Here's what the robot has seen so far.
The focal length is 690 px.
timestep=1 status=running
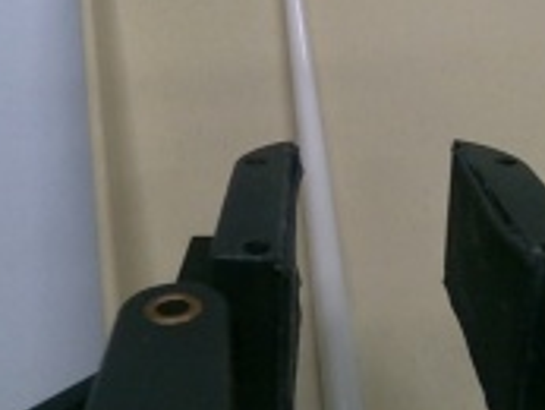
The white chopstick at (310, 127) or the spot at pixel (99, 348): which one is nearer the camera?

The spot at pixel (99, 348), it seems.

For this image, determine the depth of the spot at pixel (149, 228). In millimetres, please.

Looks like 141 mm.

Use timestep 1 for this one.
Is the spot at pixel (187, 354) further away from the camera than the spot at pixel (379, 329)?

No.

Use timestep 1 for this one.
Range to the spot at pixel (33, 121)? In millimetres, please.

It's 157 mm away.

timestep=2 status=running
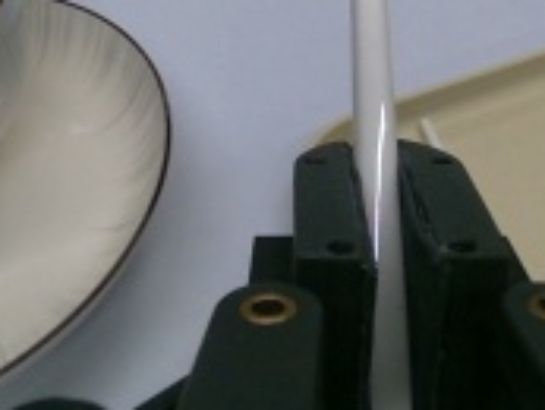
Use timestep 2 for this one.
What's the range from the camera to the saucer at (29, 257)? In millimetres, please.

232 mm or so.

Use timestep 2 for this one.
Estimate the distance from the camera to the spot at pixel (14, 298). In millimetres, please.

The depth is 222 mm.

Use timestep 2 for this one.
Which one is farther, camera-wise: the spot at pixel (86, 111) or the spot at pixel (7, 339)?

The more distant is the spot at pixel (86, 111).

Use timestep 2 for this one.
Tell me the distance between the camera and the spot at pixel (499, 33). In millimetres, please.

The depth is 285 mm.

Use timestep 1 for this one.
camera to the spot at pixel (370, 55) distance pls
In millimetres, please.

Depth: 172 mm.

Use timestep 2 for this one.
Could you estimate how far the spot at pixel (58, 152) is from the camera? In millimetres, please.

256 mm, roughly.

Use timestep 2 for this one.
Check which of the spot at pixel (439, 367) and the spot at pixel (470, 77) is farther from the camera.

The spot at pixel (470, 77) is further away.

